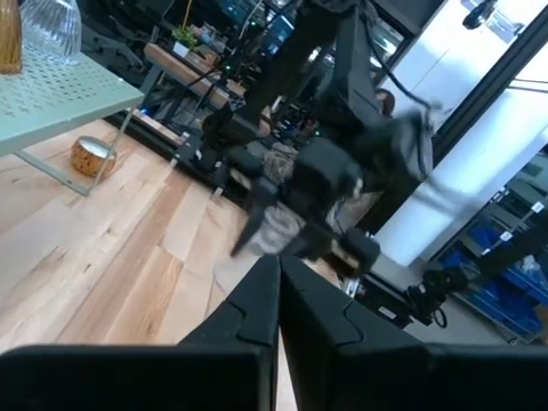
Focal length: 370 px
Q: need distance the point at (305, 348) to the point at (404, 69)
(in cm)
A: 445.8
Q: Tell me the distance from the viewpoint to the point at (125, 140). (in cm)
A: 71.0
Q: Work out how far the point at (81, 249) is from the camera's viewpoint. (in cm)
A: 39.6
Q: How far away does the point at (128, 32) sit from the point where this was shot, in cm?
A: 363.2
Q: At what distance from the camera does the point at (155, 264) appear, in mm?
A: 459
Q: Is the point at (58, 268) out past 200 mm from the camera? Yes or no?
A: Yes.
